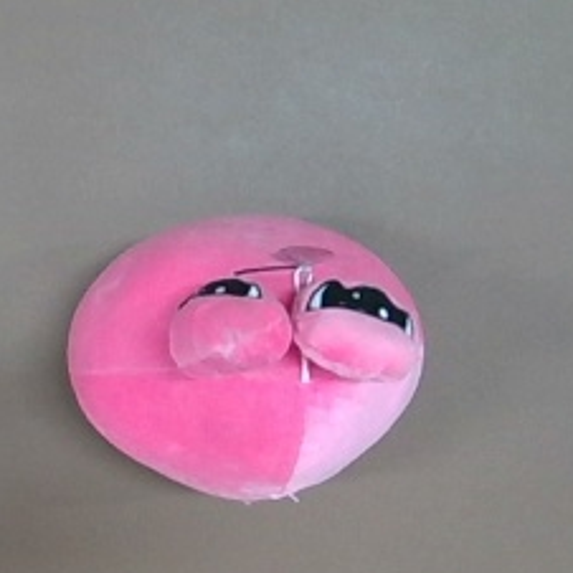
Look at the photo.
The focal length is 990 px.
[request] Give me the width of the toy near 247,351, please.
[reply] Approx. 160 millimeters.
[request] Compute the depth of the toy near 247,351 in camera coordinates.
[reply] Approx. 404 millimeters.
